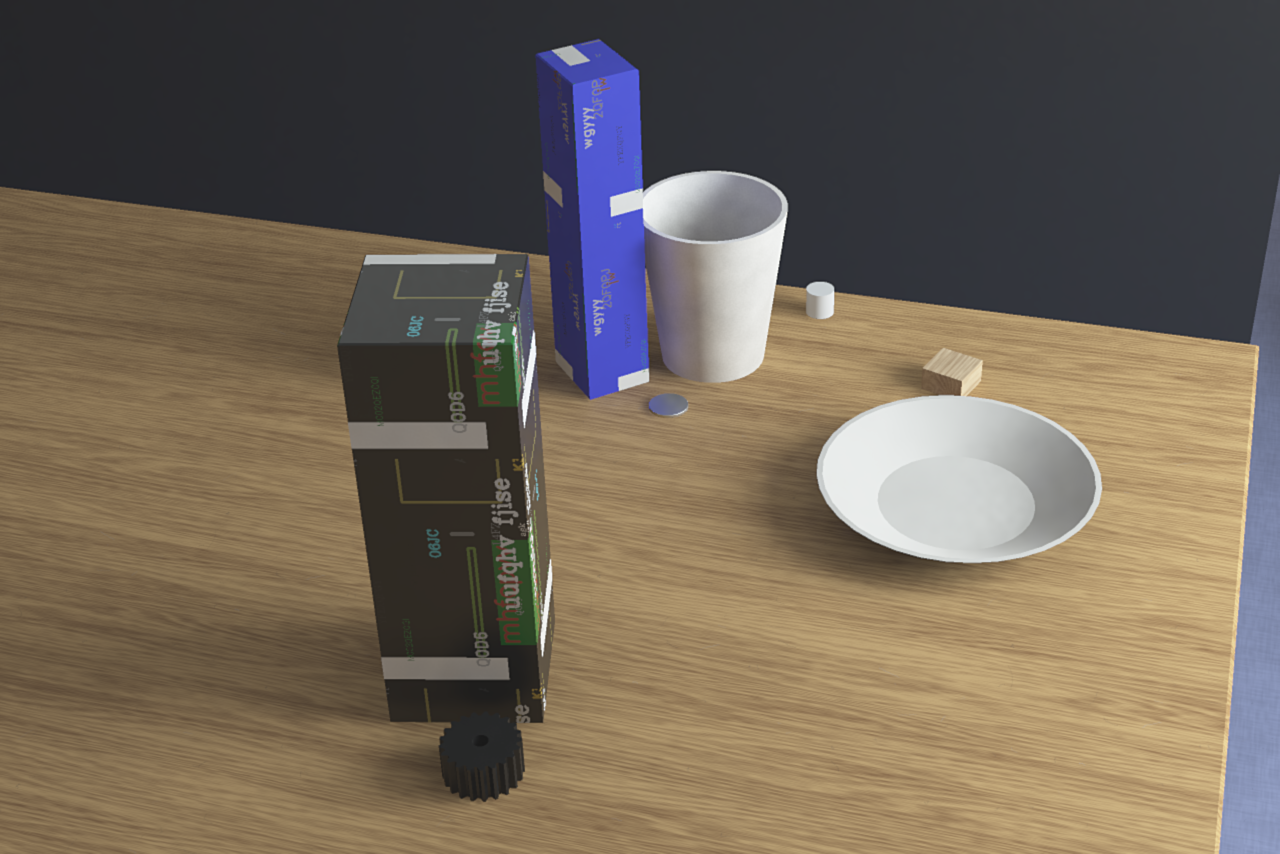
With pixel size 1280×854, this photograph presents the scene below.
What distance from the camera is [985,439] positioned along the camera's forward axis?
1.062 metres

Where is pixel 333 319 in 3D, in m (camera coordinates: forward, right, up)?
(1.205, -0.189, 0.066)

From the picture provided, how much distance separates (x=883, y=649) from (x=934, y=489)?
128 millimetres

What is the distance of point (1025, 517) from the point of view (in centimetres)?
101.4

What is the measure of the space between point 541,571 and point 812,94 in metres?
0.737

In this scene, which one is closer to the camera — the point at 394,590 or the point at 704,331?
the point at 394,590

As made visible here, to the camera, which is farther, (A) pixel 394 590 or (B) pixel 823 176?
(B) pixel 823 176

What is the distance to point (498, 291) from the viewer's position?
81.8cm

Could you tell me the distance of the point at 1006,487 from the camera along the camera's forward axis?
103.6cm

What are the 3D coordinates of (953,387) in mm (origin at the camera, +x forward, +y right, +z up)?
(1108, 178, 22)

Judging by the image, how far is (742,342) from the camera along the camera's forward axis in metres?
1.119

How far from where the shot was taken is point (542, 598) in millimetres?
901

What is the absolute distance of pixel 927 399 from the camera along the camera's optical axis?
3.524 feet

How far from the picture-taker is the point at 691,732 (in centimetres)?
89.7

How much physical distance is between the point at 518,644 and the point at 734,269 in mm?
295

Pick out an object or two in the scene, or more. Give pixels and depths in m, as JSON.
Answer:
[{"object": "block", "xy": [951, 373], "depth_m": 1.108}, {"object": "gear", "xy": [482, 756], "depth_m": 0.861}]

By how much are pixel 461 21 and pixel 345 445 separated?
0.600 meters

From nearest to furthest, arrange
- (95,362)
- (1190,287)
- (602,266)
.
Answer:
1. (602,266)
2. (95,362)
3. (1190,287)
